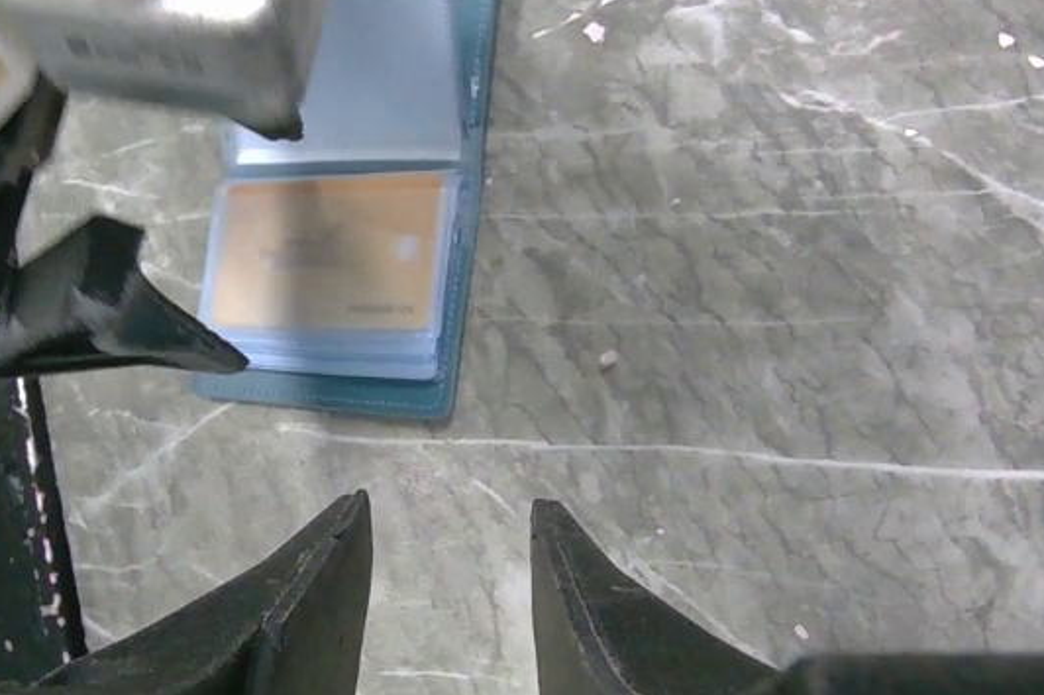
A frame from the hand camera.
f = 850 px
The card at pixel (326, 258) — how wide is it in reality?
The card at pixel (326, 258): about 5.5 centimeters.
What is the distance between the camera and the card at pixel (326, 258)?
The card at pixel (326, 258) sits about 29.4 centimeters away.
